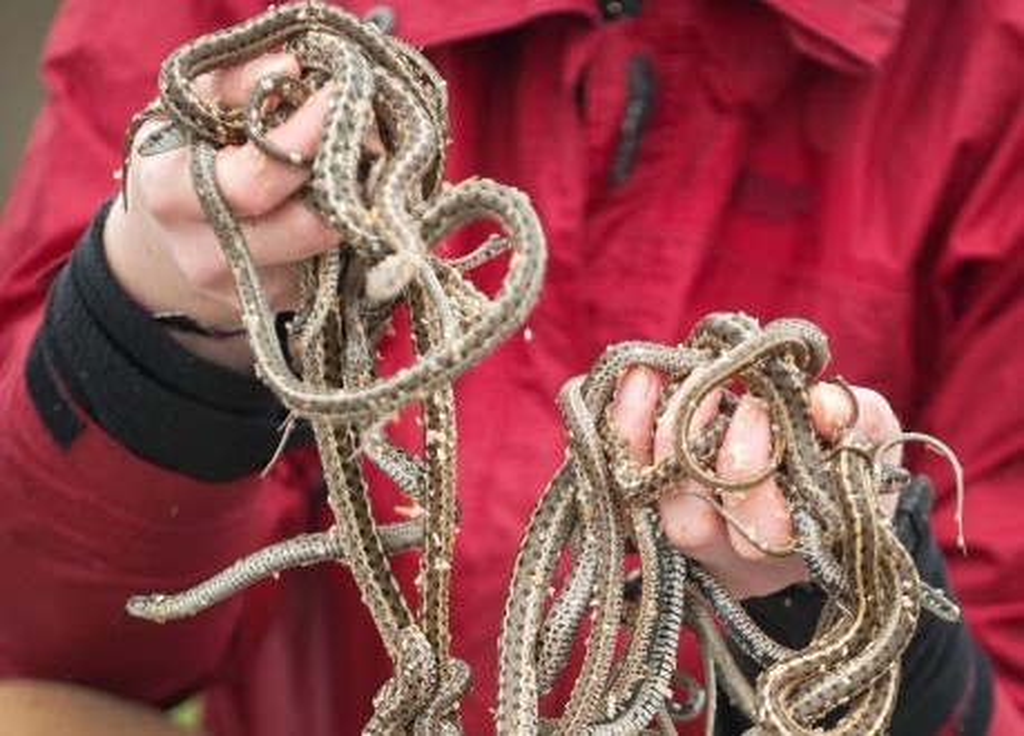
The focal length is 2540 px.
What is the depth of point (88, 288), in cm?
80.1
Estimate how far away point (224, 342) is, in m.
0.790
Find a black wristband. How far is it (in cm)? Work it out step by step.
Location: (143, 380)
Endpoints: (47, 308), (262, 467)
Apparent size = sqrt((262 - 47)^2 + (467 - 308)^2) = 267 px
Physical size: about 8.5 cm
Distance = focal length * physical size / apparent size = 2540 * 8.5 / 267 = 80.9 cm
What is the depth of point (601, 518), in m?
0.692
